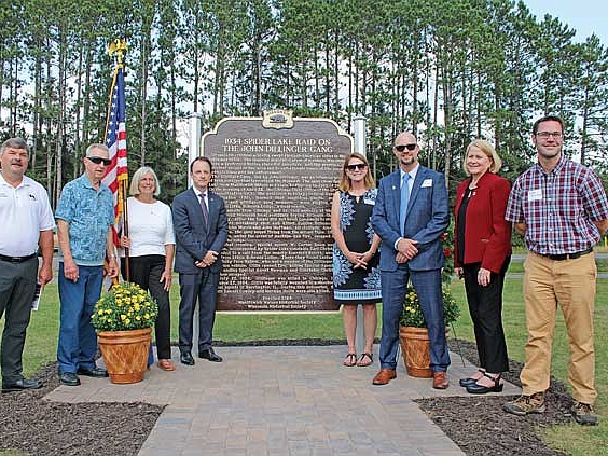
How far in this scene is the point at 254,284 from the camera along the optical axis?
722cm

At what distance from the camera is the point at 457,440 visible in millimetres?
4295

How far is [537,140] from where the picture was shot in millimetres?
4842

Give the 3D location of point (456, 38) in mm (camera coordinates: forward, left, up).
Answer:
(32414, -7451, 9272)

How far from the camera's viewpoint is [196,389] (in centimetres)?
559

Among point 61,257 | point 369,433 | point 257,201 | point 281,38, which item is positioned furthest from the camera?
point 281,38

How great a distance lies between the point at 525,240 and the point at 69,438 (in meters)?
3.50

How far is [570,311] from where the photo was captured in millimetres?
4788

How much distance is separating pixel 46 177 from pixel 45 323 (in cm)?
2617

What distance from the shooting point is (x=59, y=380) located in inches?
232

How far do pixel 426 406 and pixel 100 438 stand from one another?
2396mm

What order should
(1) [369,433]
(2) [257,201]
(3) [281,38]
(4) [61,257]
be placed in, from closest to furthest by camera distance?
(1) [369,433] < (4) [61,257] < (2) [257,201] < (3) [281,38]

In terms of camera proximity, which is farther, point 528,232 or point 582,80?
point 582,80

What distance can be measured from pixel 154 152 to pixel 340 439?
29.2 metres

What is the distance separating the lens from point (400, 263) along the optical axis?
584 cm

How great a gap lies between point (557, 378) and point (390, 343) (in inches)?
61.7

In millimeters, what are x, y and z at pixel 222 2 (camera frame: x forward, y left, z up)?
(30861, 3812, 10547)

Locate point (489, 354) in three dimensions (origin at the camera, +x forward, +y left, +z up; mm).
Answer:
(5465, -1530, -1038)

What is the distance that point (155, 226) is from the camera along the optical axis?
20.7ft

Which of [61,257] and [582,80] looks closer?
[61,257]

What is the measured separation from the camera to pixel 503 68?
33428mm

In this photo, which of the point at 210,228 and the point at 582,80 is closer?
the point at 210,228

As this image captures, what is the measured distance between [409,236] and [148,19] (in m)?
29.0
